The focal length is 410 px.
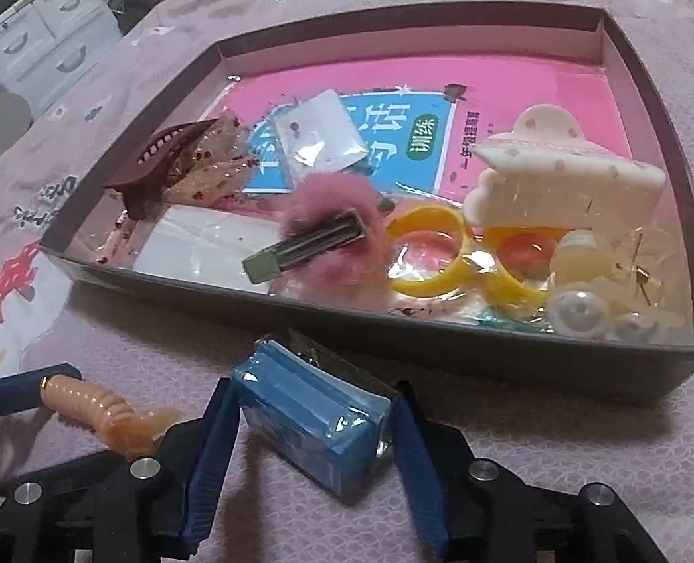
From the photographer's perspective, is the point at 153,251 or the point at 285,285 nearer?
the point at 285,285

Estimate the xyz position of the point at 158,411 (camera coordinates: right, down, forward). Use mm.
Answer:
(-70, 49, 136)

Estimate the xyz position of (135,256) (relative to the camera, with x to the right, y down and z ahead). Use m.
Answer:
(-0.099, -0.012, 0.174)

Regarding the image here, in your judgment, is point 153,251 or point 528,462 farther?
point 153,251

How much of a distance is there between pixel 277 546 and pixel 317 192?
0.115m

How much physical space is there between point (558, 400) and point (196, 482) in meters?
0.102

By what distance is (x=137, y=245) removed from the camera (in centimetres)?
17.8

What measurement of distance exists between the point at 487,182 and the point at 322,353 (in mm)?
74

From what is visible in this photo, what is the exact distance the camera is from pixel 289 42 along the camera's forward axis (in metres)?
0.274

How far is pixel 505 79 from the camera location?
0.680 ft

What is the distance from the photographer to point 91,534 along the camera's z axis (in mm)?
55

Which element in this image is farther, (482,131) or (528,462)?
(482,131)

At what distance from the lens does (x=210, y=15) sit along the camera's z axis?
455 millimetres

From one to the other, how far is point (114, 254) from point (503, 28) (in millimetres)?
268

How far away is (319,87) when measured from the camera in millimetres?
254

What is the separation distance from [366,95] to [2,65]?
1397mm

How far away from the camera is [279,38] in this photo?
274 mm

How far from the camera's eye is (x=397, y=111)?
0.681 ft

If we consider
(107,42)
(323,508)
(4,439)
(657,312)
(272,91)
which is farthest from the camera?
(107,42)

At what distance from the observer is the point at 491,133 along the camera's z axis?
0.591 feet

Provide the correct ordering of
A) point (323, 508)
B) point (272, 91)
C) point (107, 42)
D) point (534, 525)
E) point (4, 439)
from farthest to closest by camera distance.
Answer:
point (107, 42), point (272, 91), point (4, 439), point (323, 508), point (534, 525)

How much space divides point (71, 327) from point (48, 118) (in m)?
0.478

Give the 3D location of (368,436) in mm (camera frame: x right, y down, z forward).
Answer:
(6, 38, 94)
